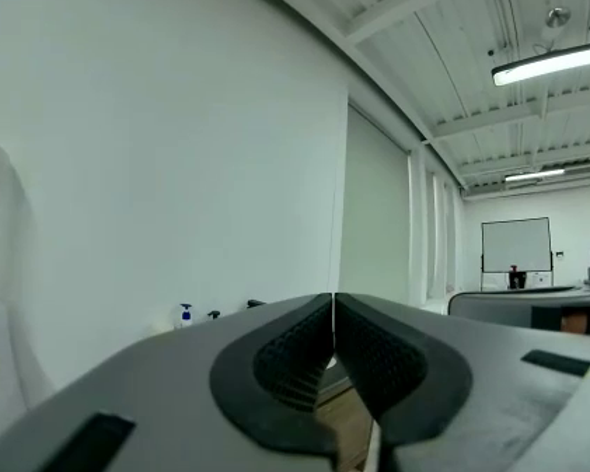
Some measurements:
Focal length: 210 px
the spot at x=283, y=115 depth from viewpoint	41.9 inches
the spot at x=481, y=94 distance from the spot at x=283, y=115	92.0 inches
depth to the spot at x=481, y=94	56.7 inches
